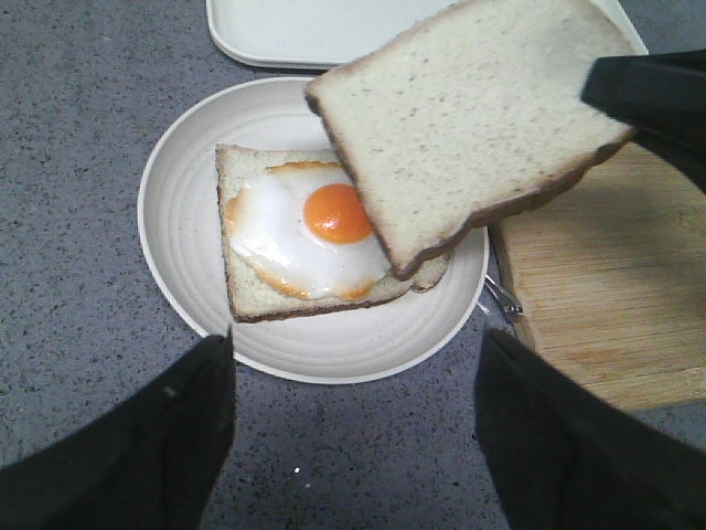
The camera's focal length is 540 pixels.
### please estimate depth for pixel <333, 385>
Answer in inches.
about 11.2 inches

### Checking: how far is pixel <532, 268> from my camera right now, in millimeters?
about 337 millimeters

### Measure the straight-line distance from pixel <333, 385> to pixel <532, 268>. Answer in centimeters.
about 14.5 centimeters

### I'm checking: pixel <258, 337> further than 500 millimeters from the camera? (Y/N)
N

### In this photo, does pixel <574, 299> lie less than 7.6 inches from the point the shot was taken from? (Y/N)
N

